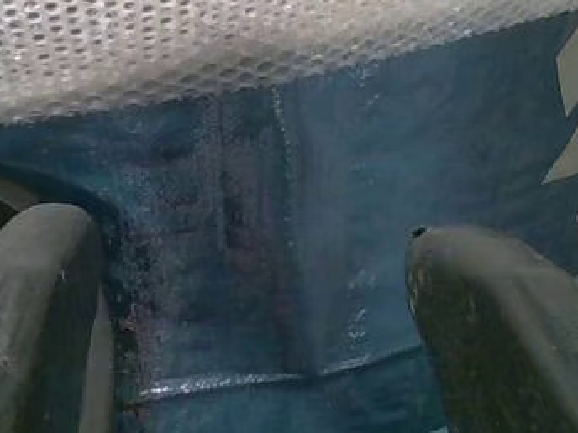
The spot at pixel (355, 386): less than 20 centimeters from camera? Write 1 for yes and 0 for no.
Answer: 0
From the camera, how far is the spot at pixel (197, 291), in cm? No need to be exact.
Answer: around 43 centimeters
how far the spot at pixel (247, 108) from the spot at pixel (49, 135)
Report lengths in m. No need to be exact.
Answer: around 0.10 meters
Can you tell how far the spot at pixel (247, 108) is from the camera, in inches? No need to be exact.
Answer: around 13 inches
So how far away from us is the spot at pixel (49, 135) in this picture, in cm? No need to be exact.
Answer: around 33 centimeters
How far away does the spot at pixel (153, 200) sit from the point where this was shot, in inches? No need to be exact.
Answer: around 15 inches
